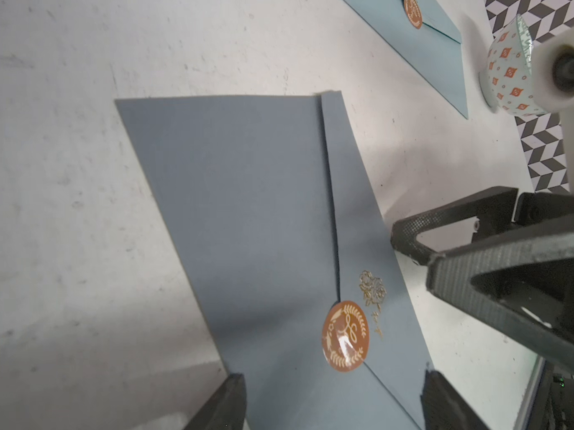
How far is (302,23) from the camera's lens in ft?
0.53

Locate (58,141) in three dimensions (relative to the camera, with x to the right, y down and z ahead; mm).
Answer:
(-64, -19, 89)

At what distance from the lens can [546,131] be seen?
45.9 centimetres

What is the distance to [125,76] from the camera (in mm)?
102

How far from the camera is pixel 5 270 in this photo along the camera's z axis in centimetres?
7.8

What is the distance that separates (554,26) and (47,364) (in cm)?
71.5

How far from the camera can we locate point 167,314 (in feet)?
0.31

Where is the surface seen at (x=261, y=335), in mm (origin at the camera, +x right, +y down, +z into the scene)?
(-9, 44, 111)

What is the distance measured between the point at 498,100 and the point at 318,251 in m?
0.36

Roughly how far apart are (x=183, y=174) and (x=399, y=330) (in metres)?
0.14

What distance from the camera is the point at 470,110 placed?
0.31 meters

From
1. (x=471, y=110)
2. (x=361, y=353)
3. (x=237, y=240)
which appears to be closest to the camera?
(x=237, y=240)

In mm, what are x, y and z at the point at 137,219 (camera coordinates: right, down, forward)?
(-47, 2, 95)

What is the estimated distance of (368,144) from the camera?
0.577 ft

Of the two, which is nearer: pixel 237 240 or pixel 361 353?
pixel 237 240

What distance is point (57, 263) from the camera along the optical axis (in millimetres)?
83

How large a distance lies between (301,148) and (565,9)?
61.0 cm

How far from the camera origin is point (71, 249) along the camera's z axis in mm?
85

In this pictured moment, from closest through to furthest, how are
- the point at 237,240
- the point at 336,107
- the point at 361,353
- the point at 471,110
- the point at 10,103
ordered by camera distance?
1. the point at 10,103
2. the point at 237,240
3. the point at 361,353
4. the point at 336,107
5. the point at 471,110

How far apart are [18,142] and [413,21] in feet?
0.95

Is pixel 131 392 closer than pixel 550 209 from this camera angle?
Yes

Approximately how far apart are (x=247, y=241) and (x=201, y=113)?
0.165 feet

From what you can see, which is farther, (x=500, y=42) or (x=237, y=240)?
(x=500, y=42)
